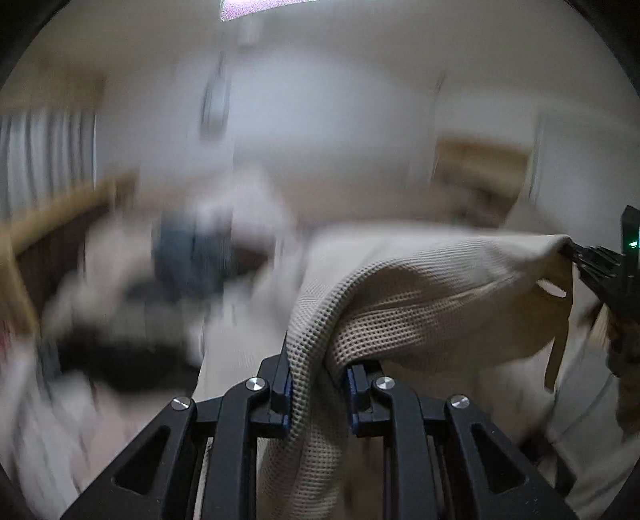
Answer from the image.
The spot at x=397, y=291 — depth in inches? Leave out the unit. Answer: 4.0
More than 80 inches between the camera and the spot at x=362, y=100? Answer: No
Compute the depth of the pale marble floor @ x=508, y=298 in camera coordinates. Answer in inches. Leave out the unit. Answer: Not visible
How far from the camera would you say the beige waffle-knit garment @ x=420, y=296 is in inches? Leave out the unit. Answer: 4.0
